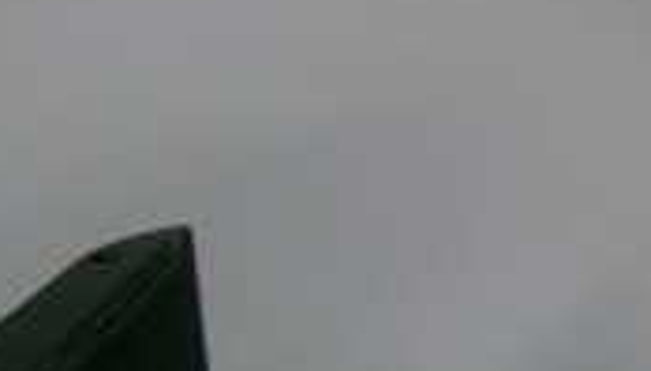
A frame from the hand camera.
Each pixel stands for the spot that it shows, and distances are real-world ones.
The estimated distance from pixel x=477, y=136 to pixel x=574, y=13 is 54 millimetres.
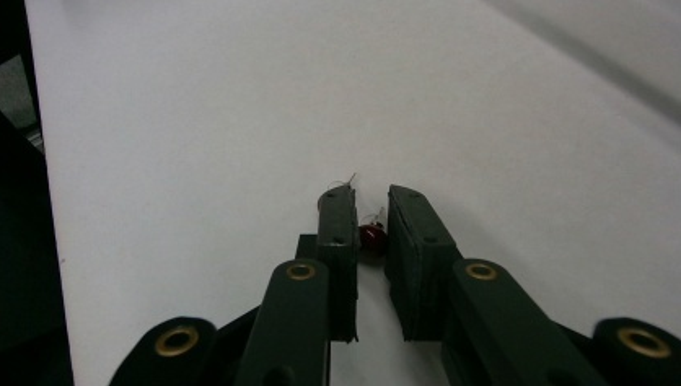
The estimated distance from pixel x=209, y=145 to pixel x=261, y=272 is 62 millimetres.
